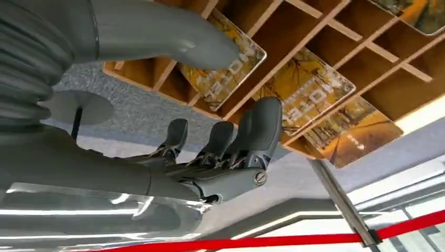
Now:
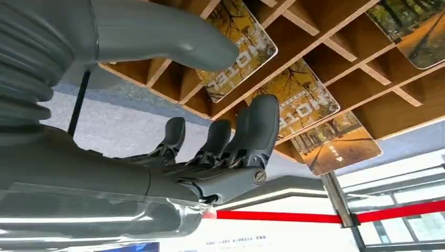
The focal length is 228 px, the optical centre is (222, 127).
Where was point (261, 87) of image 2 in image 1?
[267, 83]
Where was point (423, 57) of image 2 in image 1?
[429, 23]
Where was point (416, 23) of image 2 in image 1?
out of view
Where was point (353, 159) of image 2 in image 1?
[375, 145]
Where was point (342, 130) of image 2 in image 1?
[357, 117]
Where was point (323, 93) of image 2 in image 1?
[334, 75]
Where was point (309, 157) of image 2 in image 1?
[327, 150]
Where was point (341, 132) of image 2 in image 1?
[356, 119]
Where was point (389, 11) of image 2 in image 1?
out of view
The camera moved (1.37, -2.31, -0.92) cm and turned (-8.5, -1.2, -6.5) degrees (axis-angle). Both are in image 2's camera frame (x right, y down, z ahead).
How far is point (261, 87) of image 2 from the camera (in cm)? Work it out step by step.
Same point in image 1: (267, 83)
Lens distortion: small
Corrected for the turn = (267, 83) rotated by (8.5, 1.2, 6.5) degrees = (281, 52)
Shift in y = 52 - 87 = -35 px
Pixels from centre = 52 - 127 = -75 px
Depth = (focal length · move down - pixels from centre · move ahead) / shift = (228 · (-2.31) - (-75) · (-0.92)) / (-35) = (-526.68 - 69) / (-35) = -595.68 / (-35) = 17.0 cm
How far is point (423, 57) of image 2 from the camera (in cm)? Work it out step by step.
Same point in image 1: (429, 23)
Lens distortion: small
Corrected for the turn = (429, 23) rotated by (8.5, 1.2, 6.5) degrees = (468, 4)
Shift in y = 4 - 57 = -53 px
Pixels from centre = 4 - 127 = -123 px
Depth = (focal length · move down - pixels from centre · move ahead) / shift = (228 · (-2.31) - (-123) · (-0.92)) / (-53) = (-526.68 - 113.16) / (-53) = -639.84 / (-53) = 12.1 cm
